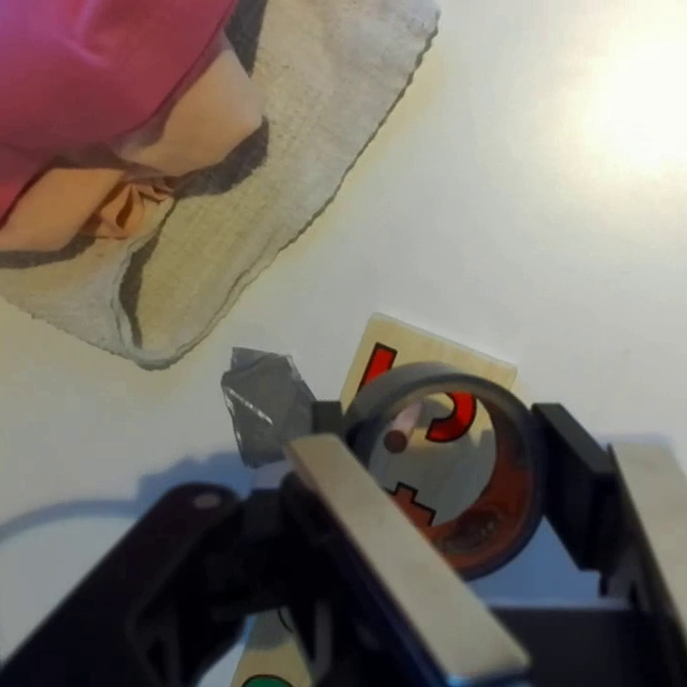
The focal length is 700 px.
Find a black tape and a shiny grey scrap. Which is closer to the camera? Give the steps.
Black tape: at (517, 477), depth ≈ 16.6 cm
Shiny grey scrap: at (266, 405), depth ≈ 27.0 cm
Depths: 16.6 < 27.0
Closer to the camera: black tape
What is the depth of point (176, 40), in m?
0.21
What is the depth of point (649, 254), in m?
0.23
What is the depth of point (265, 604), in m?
0.12
